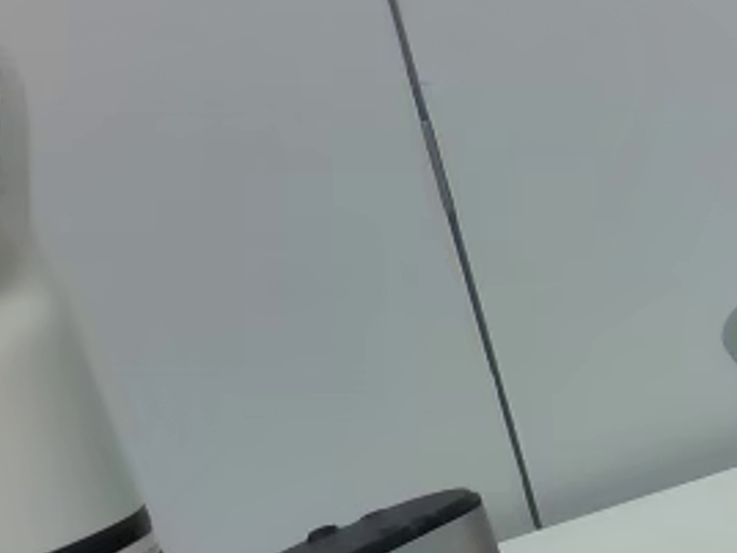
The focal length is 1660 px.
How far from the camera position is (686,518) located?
778mm

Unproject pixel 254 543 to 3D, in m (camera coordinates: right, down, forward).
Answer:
(-0.057, 0.133, 0.828)

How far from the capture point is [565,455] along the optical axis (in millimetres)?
827

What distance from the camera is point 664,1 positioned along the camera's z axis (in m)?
0.760

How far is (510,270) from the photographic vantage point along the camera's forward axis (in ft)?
2.607

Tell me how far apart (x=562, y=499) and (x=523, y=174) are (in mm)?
171

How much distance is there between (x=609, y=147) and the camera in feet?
2.557

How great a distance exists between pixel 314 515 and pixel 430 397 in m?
0.084

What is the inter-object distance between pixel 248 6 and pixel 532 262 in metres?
0.178

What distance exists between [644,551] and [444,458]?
0.382 feet

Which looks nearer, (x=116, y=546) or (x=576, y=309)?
(x=116, y=546)

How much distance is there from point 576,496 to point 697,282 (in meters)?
0.125

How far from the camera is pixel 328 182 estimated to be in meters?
0.774

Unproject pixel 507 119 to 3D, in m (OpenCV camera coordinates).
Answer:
(0.064, -0.072, 0.772)

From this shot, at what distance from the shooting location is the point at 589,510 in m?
0.838

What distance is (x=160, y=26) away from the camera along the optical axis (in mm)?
746

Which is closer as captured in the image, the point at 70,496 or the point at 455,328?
the point at 70,496

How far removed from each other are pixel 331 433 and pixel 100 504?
0.420 m

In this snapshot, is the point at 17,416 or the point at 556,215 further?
the point at 556,215

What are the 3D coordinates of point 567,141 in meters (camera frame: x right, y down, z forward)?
(0.093, -0.062, 0.777)

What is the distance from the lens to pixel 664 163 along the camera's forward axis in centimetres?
78.4
